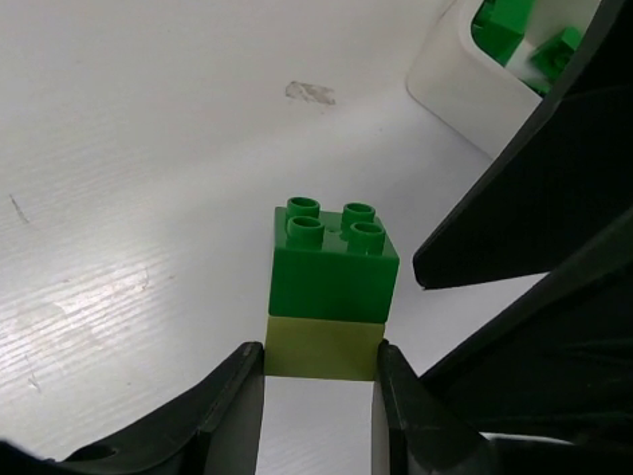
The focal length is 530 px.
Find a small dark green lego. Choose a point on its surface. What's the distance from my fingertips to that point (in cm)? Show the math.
Where the fingertips would meet: at (306, 359), depth ≈ 14.9 cm
Small dark green lego: at (553, 54), depth ≈ 32.0 cm
Forward = object depth - fingertip depth = 32.0 - 14.9 = 17.1 cm
Right of the fingertips ≈ 14.4 cm
Down from the fingertips ≈ -16.7 cm
Straight-line distance = sqrt(forward^2 + right^2 + down^2) = sqrt(17.1^2 + 14.4^2 + (-16.7)^2) = 27.9 cm
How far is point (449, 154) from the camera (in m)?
0.34
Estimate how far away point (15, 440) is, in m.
0.28
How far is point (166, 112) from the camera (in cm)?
29.3
